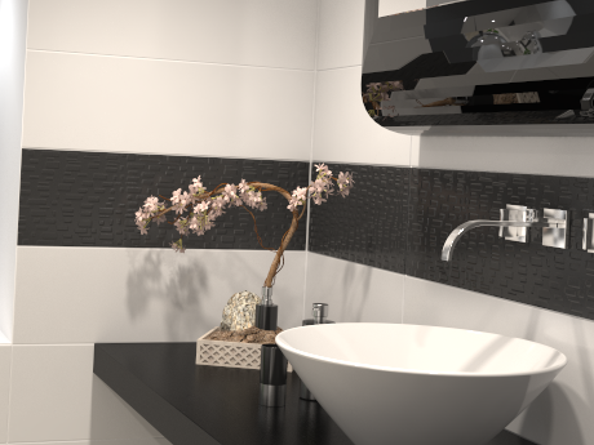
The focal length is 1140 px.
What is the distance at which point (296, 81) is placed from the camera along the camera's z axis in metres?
3.52

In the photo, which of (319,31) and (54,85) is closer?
(54,85)

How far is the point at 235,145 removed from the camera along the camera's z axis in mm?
3454

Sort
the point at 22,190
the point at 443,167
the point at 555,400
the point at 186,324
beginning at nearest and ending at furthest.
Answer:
1. the point at 555,400
2. the point at 443,167
3. the point at 22,190
4. the point at 186,324

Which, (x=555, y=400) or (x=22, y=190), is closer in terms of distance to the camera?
(x=555, y=400)

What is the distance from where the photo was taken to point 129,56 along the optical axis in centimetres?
331

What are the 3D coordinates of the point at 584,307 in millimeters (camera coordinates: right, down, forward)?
(562, 165, 2295)

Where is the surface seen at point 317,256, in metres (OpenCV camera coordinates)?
(0.06, 0.10, 3.50)

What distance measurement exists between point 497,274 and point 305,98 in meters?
1.15

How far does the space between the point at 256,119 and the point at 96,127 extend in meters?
0.50

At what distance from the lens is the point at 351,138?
130 inches

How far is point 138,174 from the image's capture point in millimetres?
3346

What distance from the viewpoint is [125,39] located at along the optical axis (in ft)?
10.8

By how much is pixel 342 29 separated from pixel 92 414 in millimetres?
1346

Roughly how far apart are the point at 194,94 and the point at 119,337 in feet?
2.46

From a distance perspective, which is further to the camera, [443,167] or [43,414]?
[43,414]

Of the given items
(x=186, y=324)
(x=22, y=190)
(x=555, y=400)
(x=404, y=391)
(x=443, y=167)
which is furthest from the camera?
(x=186, y=324)

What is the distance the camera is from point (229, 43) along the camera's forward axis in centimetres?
342

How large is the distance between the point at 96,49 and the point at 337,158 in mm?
774

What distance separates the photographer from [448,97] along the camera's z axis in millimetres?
2391

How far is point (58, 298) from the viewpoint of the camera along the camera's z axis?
328 centimetres

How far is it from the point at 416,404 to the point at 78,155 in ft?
5.18

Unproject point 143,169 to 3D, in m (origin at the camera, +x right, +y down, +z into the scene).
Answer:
(-0.45, -0.16, 3.35)
